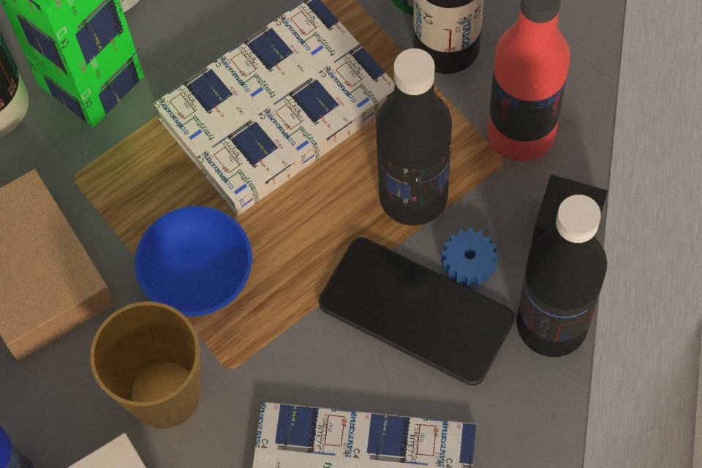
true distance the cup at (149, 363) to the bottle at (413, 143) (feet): 1
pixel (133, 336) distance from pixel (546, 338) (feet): 1
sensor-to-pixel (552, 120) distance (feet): 4
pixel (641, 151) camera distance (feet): 8
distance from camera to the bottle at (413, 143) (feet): 4
